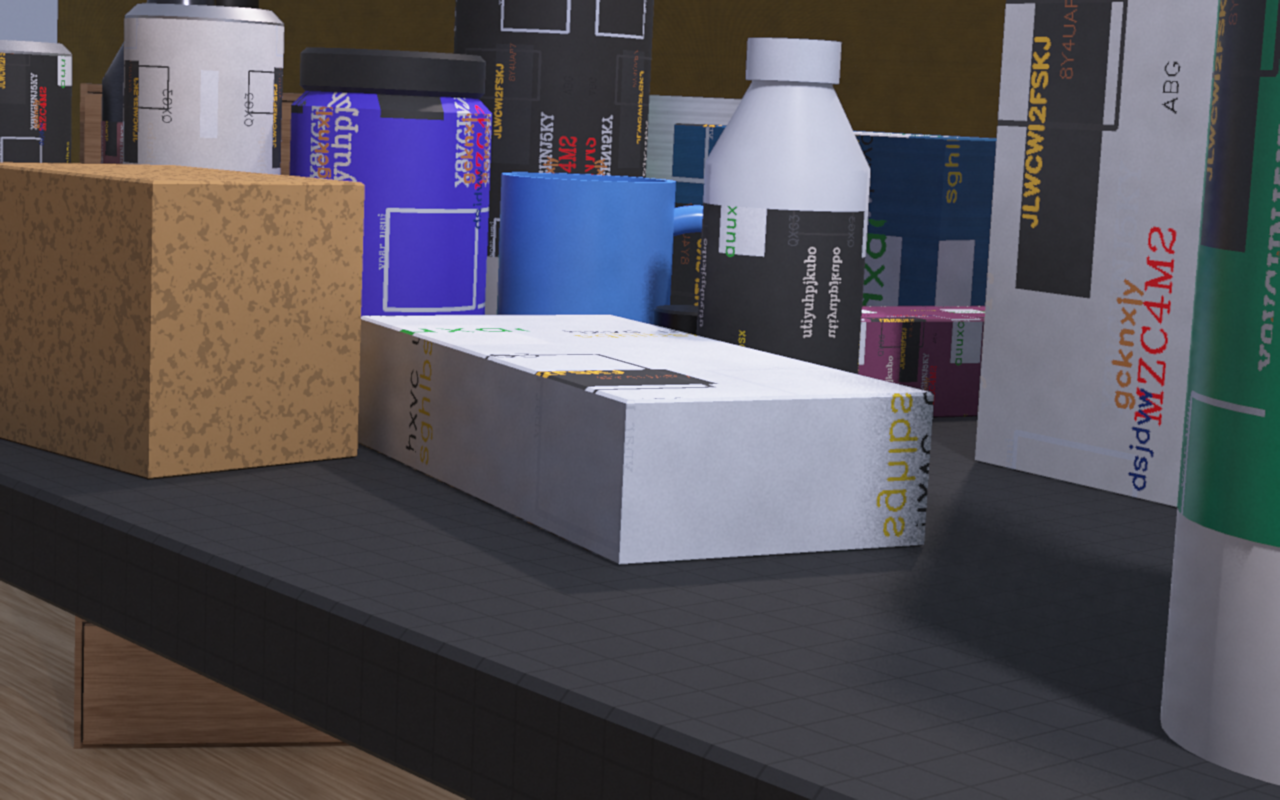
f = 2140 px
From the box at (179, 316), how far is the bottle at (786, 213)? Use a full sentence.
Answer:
The box at (179, 316) and the bottle at (786, 213) sit about 0.193 m from each other.
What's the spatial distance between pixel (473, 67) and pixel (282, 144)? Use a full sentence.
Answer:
Pixel (282, 144) lies at a distance from pixel (473, 67) of about 1.579 m.
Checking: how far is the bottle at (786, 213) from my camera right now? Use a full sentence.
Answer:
The distance between the lens and the bottle at (786, 213) is 0.667 m.
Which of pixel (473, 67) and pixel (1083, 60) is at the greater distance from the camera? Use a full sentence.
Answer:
Checking pixel (473, 67) against pixel (1083, 60), the farther from the camera turns out to be pixel (473, 67).
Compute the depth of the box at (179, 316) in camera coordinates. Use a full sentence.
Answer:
Seen from the camera, the box at (179, 316) lies at a depth of 0.587 m.
